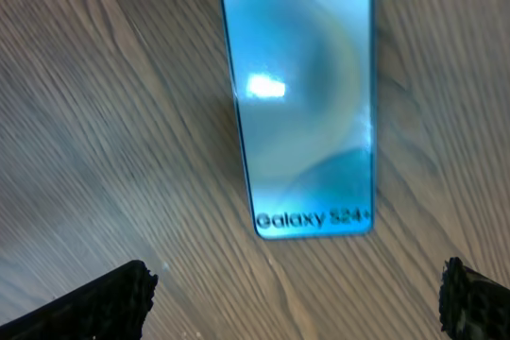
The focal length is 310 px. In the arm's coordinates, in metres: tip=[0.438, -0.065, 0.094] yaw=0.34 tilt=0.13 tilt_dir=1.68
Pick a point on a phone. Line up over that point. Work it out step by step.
Phone: at (300, 42)
Going straight down, the gripper lands at: (294, 179)
Error right in the image ≈ 0.003 m
Error up in the image ≈ 0.073 m
Image right, in the arm's axes = (cos(yaw), sin(yaw)) = (cos(0.34), sin(0.34)) = (0.943, 0.333)
Image up, in the arm's axes = (-sin(yaw), cos(yaw)) = (-0.333, 0.943)
Move = error right × image right + error up × image up = 0.003 × (0.943, 0.333) + 0.073 × (-0.333, 0.943) = (-0.021, 0.070) m
Target = tip + move = (0.438, -0.065) + (-0.021, 0.070) = (0.417, 0.005) m
Length of the move = √((-0.021)² + 0.070²) = 0.073 m
Lined up before moving (within 0.02 m)? 0.073 ≥ 0.02, so no
